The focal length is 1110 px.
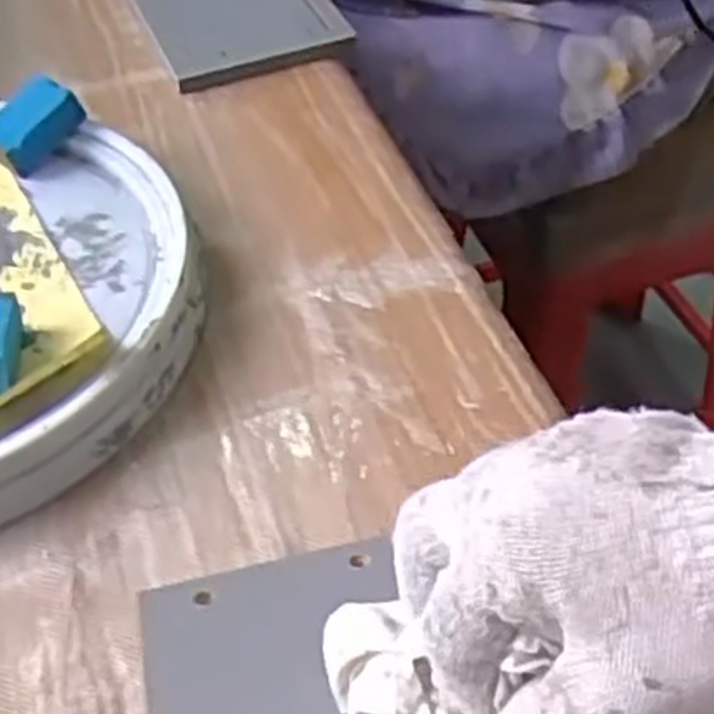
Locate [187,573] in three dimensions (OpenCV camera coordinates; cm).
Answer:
(-7.2, 9.2, 48.1)

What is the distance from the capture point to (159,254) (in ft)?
1.918

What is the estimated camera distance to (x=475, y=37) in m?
0.887

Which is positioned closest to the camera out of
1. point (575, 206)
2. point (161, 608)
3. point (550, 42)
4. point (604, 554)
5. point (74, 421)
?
point (604, 554)

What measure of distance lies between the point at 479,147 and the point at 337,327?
1.215 ft

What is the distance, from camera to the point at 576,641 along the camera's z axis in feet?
1.026

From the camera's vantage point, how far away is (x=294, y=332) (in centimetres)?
57.7

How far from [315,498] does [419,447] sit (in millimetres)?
54

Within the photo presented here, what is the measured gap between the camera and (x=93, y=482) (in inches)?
20.27

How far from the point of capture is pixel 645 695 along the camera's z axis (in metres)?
0.304

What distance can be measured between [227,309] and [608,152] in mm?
463

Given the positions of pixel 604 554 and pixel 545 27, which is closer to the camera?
pixel 604 554

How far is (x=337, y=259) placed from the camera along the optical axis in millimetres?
613

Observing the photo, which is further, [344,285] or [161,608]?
[344,285]

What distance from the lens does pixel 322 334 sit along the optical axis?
0.570 m

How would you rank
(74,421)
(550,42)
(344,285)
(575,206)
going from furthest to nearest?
(575,206) → (550,42) → (344,285) → (74,421)

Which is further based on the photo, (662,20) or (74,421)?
(662,20)

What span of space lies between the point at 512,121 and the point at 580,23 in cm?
10.0

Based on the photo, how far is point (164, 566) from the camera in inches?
19.04

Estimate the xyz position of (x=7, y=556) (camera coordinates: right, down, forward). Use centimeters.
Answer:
(-15.1, 8.6, 48.8)

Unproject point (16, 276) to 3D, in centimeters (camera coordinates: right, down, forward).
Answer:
(-17.8, -4.2, 58.1)

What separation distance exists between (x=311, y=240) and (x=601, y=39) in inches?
15.92

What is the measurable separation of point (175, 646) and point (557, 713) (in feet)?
0.542
